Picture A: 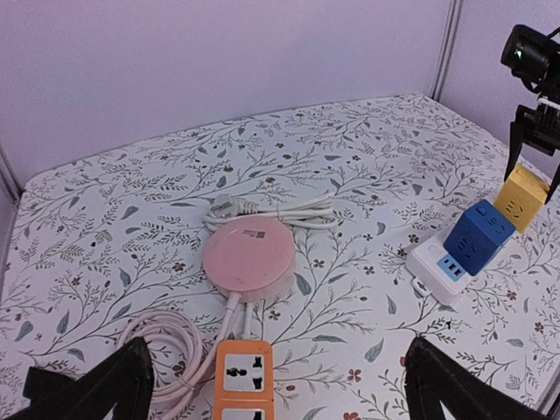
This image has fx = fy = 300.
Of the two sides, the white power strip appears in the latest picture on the right.
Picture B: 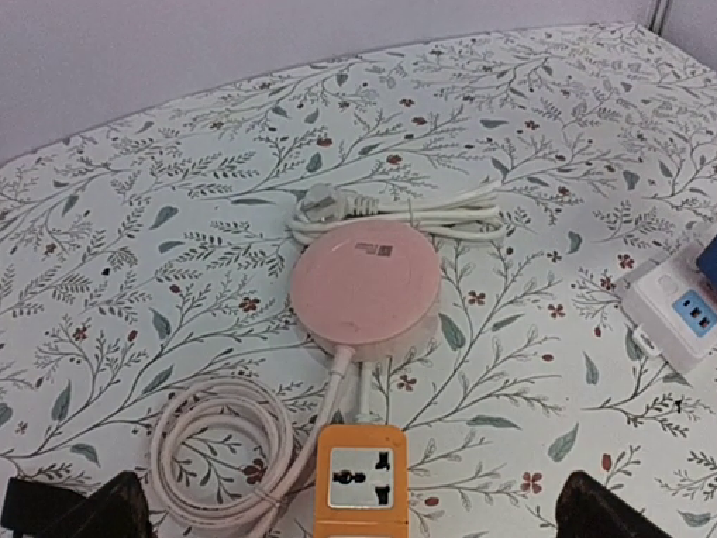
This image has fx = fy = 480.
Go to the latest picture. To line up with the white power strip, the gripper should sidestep right.
